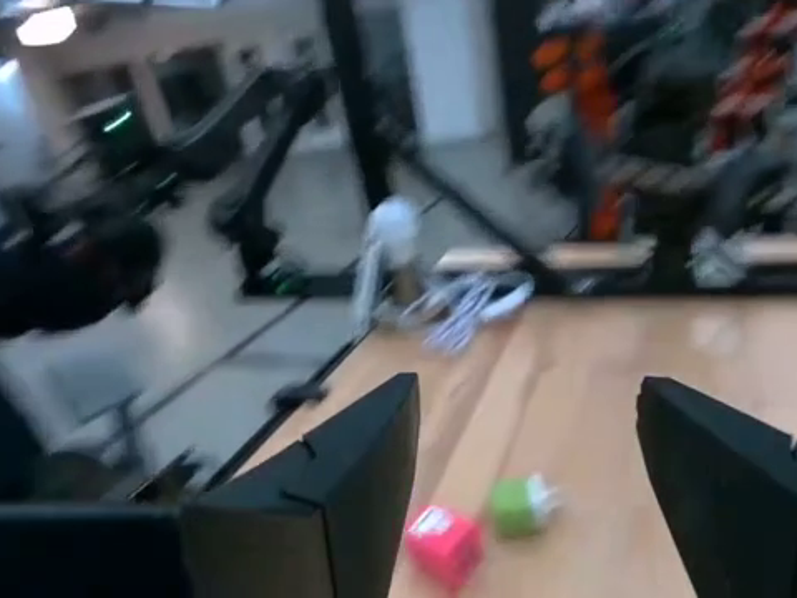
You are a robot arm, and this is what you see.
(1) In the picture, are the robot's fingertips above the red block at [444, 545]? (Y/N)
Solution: Y.
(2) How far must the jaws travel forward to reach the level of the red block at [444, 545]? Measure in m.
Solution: 0.153 m.
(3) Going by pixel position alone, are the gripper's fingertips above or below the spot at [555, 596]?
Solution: Above.
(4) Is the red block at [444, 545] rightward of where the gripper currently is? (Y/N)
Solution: N.
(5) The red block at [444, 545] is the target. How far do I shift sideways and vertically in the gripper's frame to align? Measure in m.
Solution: Left by 0.029 m, then down by 0.194 m.
